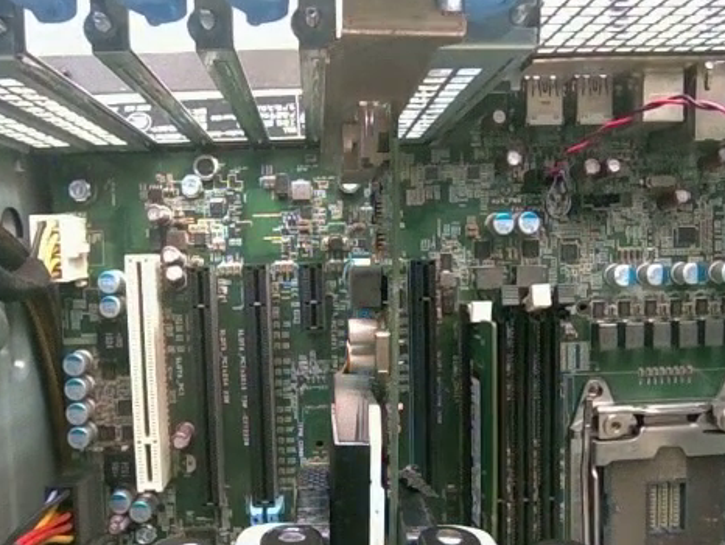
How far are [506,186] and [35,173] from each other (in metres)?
0.17

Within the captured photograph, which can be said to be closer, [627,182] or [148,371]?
[148,371]

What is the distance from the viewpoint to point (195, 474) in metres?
0.23

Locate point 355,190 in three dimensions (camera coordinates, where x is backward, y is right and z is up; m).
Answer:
(-0.231, -0.003, 0.030)

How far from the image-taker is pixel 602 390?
239 mm

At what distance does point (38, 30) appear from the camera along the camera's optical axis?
11.7 centimetres

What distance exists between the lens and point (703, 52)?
203mm

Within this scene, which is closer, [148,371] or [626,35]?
[626,35]

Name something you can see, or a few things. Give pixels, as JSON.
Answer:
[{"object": "gpu", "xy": [355, 492]}]

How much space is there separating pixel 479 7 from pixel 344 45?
26mm

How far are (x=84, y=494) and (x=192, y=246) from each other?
9.7 centimetres

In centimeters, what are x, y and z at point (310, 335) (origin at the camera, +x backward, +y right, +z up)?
(-23.1, -2.0, -2.4)

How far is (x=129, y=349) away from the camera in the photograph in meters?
0.22

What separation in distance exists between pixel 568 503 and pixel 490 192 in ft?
0.41

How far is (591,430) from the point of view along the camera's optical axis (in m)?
0.24

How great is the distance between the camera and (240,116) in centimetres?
18.1

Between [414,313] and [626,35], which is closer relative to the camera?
[626,35]

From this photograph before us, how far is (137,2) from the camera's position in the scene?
0.359 feet
